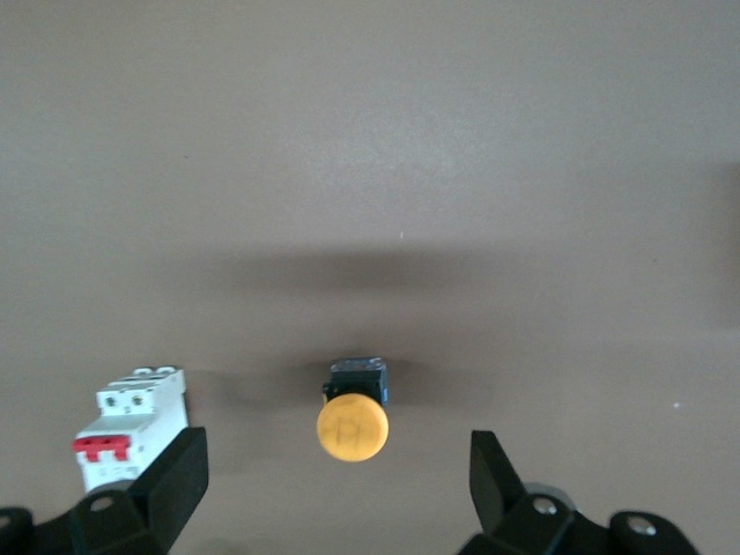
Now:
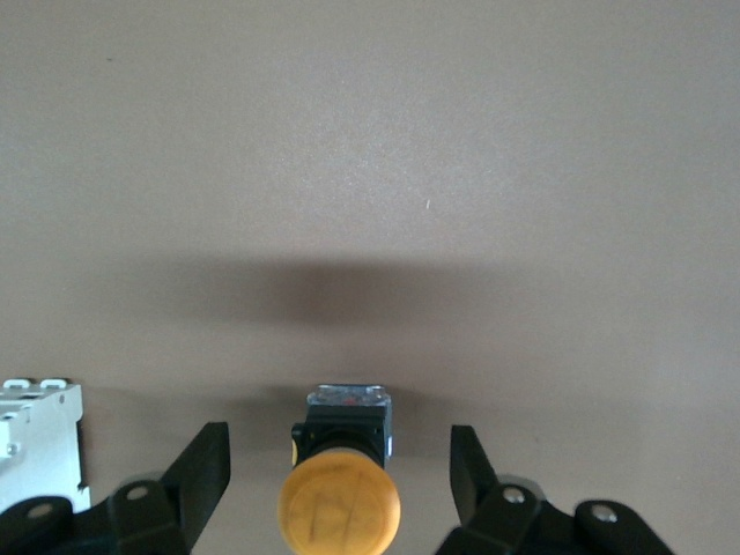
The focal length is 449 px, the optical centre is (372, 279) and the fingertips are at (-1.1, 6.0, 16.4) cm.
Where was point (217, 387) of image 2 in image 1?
[273, 366]
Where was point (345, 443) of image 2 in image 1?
[355, 391]
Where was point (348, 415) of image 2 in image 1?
[358, 377]
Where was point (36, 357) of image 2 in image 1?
[152, 350]
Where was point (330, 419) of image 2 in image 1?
[346, 379]
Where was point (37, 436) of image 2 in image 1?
[164, 402]
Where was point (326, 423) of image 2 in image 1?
[344, 382]
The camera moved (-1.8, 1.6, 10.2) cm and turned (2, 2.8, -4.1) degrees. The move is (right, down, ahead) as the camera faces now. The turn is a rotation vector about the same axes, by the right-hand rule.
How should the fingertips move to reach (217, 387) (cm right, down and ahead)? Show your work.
Match in image 1: (273, 366)
Lens distortion: small
Corrected for the turn = (273, 366) rotated by (-2, -2.8, 4.1) degrees = (242, 375)
Disparity in x = 242 - 217 = 25 px
Pixels from centre = 242 - 372 = -130 px
Depth = (focal length * move right - pixels from centre * move ahead) / disparity = (449 * (-1.8) - (-130) * 10.2) / 25 = (-808.2 - (-1326)) / 25 = 517.8 / 25 = 20.7 cm
Right of the camera = (x - centre x) * depth / focal length = (217 - 372) * 20.7 / 449 = -7.1 cm
Down from the camera = (y - centre y) * depth / focal length = (387 - 279) * 20.7 / 449 = 5.0 cm
Offset = (right, down, depth) - fingertips = (-7.1, 5.0, 20.7) - (-1.1, 6.0, 16.4) = (-6.0, -1.0, 4.3) cm
Between the fingers? no
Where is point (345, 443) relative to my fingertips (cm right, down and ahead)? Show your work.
Match in image 1: (355, 391)
Lens distortion: small
Corrected for the turn = (355, 391) rotated by (-2, -2.8, 4.1) degrees = (324, 406)
Disparity in y = 406 - 443 = -37 px
Pixels from centre = 406 - 279 = 127 px
Depth = (focal length * move down - pixels from centre * move ahead) / disparity = (449 * 1.6 - 127 * 10.2) / (-37) = (718.4 - 1295.4) / (-37) = -577 / (-37) = 15.6 cm
Right of the camera = (x - centre x) * depth / focal length = (345 - 372) * 15.6 / 449 = -0.9 cm
Down from the camera = (y - centre y) * depth / focal length = (443 - 279) * 15.6 / 449 = 5.7 cm
Offset = (right, down, depth) - fingertips = (-0.9, 5.7, 15.6) - (-1.1, 6.0, 16.4) = (0.2, -0.3, -0.8) cm
Between the fingers? yes
